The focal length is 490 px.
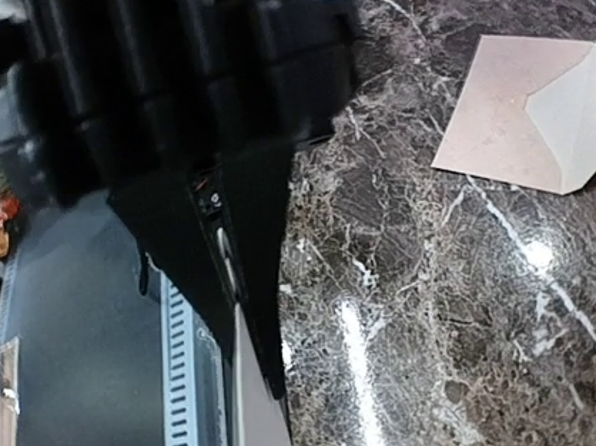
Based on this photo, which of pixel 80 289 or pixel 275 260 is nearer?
pixel 275 260

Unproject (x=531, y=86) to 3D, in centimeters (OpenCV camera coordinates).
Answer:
(20.3, -11.8, 38.1)

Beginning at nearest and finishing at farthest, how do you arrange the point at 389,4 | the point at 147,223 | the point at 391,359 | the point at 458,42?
the point at 147,223 → the point at 391,359 → the point at 458,42 → the point at 389,4

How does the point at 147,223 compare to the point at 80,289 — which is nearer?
the point at 147,223

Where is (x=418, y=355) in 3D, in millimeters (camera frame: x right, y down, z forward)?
(86, 93, 330)

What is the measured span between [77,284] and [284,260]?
30.8cm

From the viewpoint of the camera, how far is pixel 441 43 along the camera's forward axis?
457mm

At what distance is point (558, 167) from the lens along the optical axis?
33.7 centimetres

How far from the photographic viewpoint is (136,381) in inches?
17.59

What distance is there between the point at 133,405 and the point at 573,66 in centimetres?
51.3

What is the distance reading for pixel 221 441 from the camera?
1.209 ft

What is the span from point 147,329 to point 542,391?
36.7 centimetres

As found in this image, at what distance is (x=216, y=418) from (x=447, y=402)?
191 millimetres

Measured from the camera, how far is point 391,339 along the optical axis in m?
0.35

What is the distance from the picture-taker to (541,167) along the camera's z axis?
0.34m

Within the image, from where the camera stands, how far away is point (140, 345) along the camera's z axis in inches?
18.32

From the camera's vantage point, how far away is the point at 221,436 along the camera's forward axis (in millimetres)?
372

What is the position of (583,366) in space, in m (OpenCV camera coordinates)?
(0.185, 0.089, 0.268)

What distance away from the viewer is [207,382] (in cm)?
40.3

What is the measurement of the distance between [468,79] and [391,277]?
0.653 ft

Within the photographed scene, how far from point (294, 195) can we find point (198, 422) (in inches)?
8.81

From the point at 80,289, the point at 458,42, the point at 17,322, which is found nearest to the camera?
the point at 458,42

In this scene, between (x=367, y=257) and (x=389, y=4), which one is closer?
(x=367, y=257)
